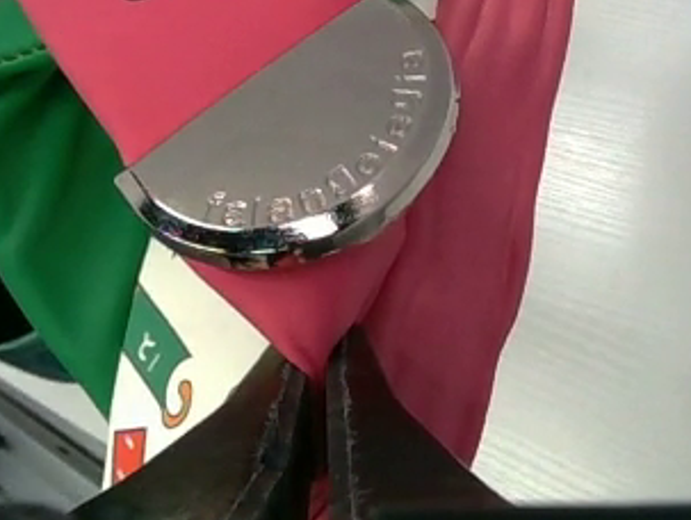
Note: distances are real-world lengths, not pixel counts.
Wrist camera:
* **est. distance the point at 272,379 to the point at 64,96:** 107 mm.
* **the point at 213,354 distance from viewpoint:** 170 mm.
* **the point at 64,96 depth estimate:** 192 mm.
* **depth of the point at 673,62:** 403 mm.
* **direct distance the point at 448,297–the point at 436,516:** 111 mm.
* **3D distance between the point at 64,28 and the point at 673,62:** 322 mm.
